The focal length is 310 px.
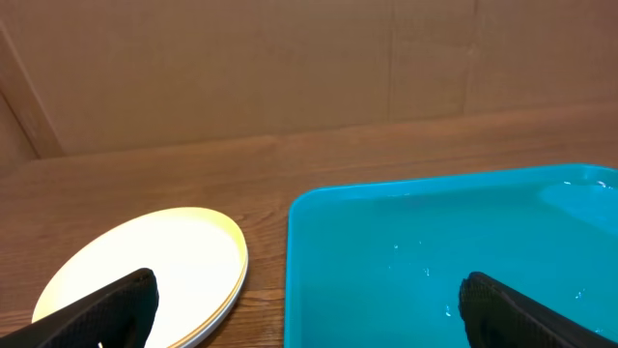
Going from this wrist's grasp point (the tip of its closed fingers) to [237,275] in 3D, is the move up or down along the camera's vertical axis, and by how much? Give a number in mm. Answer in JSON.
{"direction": "down", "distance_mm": 59}

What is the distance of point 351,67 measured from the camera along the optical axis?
563 millimetres

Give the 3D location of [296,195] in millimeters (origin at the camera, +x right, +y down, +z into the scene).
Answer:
(-18, 28, 425)

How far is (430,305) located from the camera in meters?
0.26

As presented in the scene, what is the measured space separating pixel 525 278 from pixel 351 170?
0.25 metres

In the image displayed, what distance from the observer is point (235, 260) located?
0.31 meters

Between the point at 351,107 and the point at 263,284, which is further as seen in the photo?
the point at 351,107

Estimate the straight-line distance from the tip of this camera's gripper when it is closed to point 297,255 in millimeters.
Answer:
233

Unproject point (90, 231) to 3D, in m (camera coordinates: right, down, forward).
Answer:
(-0.284, 0.073, 0.401)

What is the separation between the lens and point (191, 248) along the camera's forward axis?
1.108ft

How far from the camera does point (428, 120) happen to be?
1.969 ft

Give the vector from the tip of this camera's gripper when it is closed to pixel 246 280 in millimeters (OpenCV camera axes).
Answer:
(-61, 70, 212)

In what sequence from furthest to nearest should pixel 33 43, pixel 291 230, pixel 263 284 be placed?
1. pixel 33 43
2. pixel 291 230
3. pixel 263 284

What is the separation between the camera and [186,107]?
586mm

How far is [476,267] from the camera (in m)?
0.29

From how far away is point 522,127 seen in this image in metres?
0.54

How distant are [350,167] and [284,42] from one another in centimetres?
24.9

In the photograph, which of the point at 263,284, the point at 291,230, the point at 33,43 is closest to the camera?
the point at 263,284

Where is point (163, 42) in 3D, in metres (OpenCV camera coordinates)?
(-0.249, -0.226, 0.529)

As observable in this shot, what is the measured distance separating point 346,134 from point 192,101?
291 millimetres

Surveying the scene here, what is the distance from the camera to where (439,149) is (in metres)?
0.50

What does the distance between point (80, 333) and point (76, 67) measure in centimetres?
63.9

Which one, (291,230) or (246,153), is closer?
(291,230)

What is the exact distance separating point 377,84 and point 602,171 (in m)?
0.35

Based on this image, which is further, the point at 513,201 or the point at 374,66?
the point at 374,66

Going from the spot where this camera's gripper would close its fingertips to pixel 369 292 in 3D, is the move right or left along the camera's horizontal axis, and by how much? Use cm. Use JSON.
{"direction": "right", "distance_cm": 5.4}

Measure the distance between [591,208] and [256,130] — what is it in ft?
1.68
